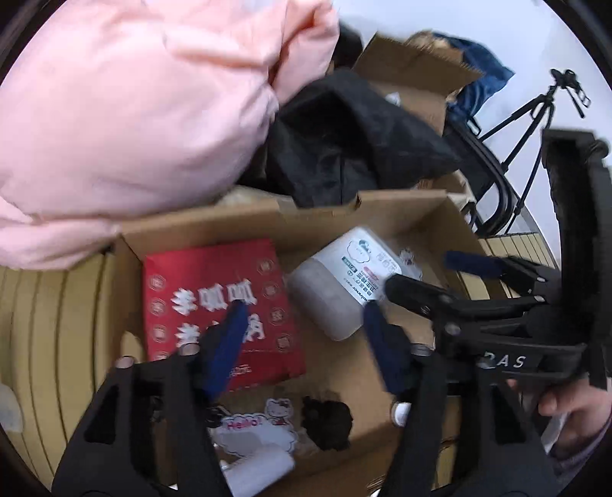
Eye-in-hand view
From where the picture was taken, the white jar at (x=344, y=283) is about 16 centimetres away.
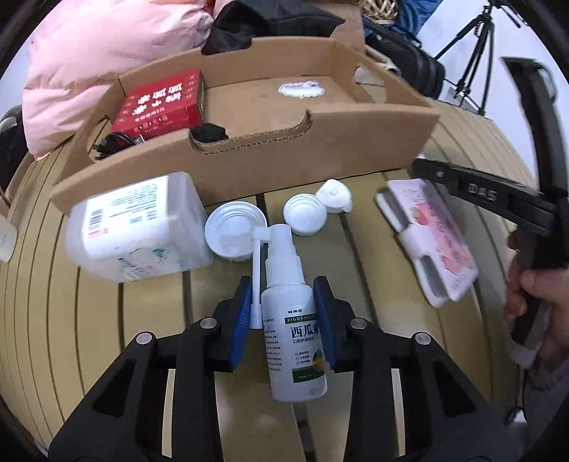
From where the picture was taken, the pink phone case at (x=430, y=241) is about 13 centimetres away.
